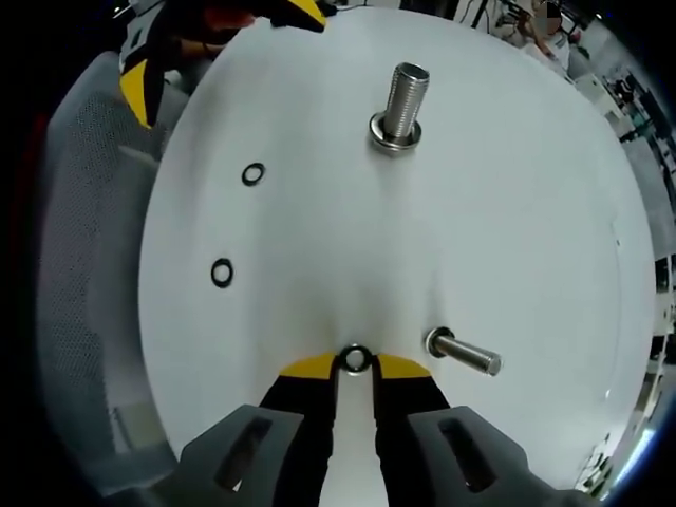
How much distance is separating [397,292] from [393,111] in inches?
4.30

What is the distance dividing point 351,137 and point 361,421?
0.20 m

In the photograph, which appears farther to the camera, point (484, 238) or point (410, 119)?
point (484, 238)

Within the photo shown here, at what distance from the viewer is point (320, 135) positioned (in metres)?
0.15

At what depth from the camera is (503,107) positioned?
6.34 inches

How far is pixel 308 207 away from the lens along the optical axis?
0.456 ft

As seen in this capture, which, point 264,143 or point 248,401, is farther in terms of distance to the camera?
point 264,143

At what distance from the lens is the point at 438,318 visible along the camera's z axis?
127 mm

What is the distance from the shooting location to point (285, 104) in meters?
0.16

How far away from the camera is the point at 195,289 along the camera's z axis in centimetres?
13.1

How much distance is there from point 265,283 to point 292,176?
0.07 m

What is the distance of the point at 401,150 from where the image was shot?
13.2 cm

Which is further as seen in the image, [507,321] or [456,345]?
[507,321]

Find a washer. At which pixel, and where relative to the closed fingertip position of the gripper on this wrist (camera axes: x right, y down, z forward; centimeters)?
(357,359), offset (0.3, -0.2, -0.2)

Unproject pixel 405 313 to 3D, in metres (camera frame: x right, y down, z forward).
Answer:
(0.036, 0.033, 0.128)

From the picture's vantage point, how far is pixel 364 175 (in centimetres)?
14.3

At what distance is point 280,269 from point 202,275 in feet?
0.20

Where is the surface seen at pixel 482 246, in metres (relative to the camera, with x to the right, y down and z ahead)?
(0.095, -0.008, 0.135)
